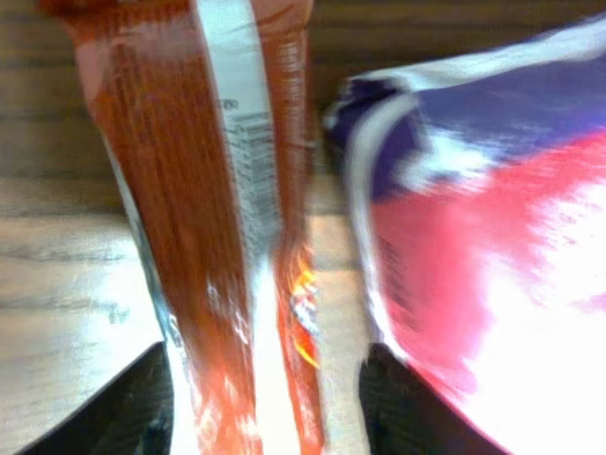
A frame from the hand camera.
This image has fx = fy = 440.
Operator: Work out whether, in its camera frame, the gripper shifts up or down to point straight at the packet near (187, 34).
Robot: up
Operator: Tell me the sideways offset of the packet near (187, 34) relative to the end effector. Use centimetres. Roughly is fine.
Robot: left: 1
